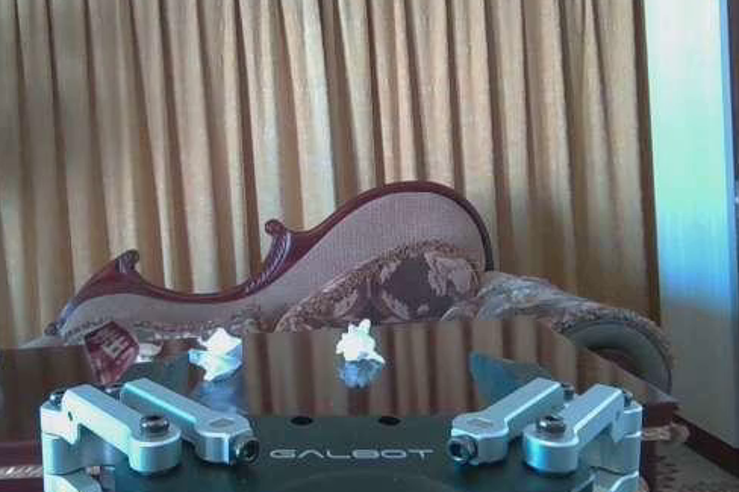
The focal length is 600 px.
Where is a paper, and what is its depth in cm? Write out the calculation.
Pixel: (358, 345)
Edges: (339, 353), (374, 340)
Apparent size = √((374 - 339)² + (353 - 340)²) = 37 px
True size ≈ 5.6 cm
Distance = focal length · true size / apparent size = 600 · 5.6 / 37 = 90.8 cm
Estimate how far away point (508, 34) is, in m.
2.772
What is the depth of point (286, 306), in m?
2.173
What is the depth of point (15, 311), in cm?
284.5
